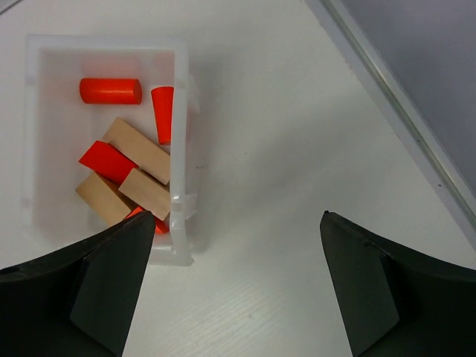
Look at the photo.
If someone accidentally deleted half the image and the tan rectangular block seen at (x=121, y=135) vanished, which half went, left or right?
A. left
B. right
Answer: A
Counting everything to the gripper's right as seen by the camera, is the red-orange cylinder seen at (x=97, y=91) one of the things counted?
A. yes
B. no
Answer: B
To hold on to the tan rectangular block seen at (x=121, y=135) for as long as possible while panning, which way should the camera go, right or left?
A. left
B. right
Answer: A
